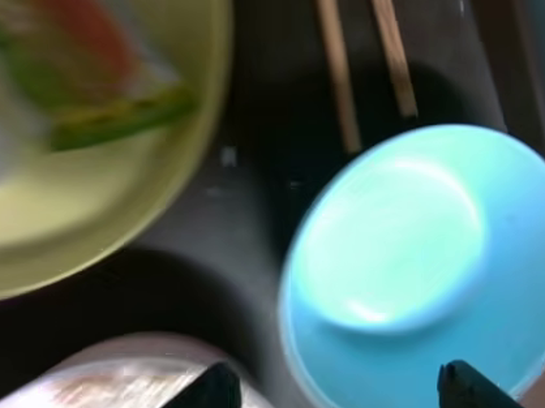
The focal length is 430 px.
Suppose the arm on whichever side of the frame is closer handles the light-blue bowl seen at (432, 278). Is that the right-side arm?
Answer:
yes
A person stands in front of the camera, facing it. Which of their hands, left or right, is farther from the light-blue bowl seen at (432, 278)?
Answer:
right
